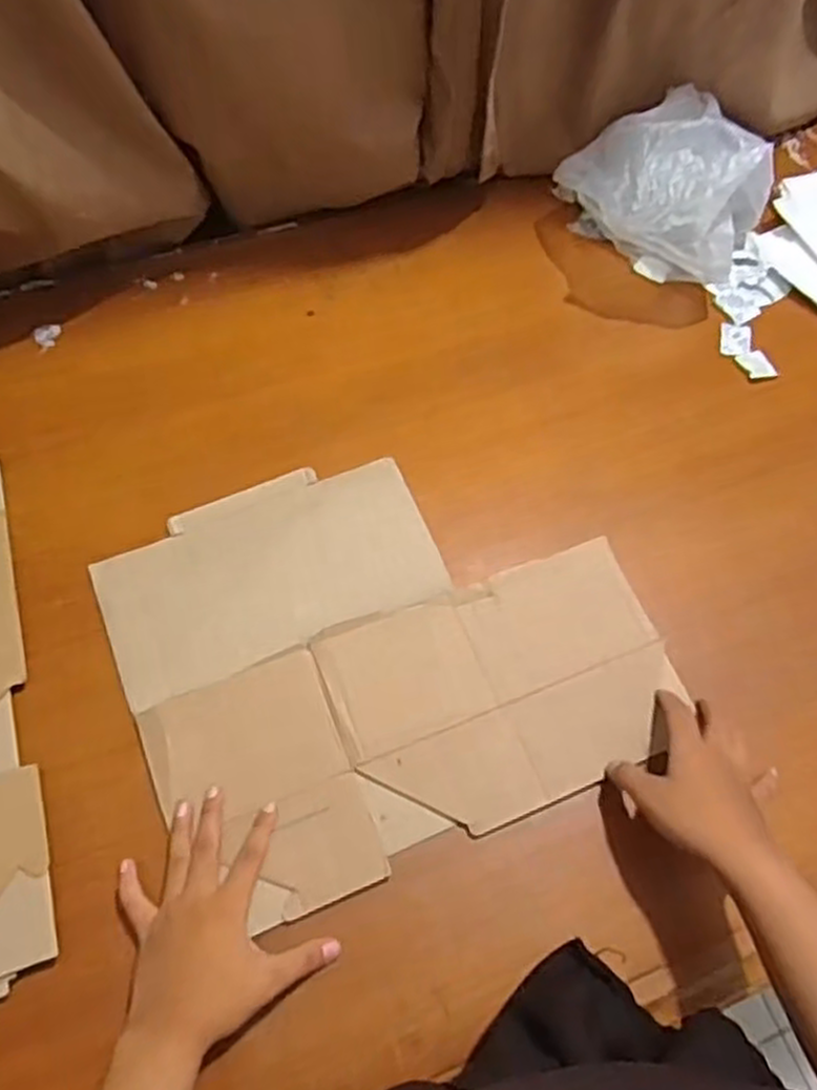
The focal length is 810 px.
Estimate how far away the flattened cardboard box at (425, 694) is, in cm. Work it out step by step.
Edge pixels: (148, 774), (619, 562)
True span ≈ 40.1 cm
Span in the image = √((619 − 148)² + (774 − 562)²) = 517 px
Depth = focal length × true span / span in the image = 810 × 40.1 / 517 = 62.8 cm
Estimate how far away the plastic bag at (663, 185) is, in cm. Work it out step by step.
Edge pixels: (557, 167), (728, 275)
True span ≈ 19.6 cm
Span in the image = √((728 − 557)² + (275 − 167)²) = 202 px
Depth = focal length × true span / span in the image = 810 × 19.6 / 202 = 78.6 cm
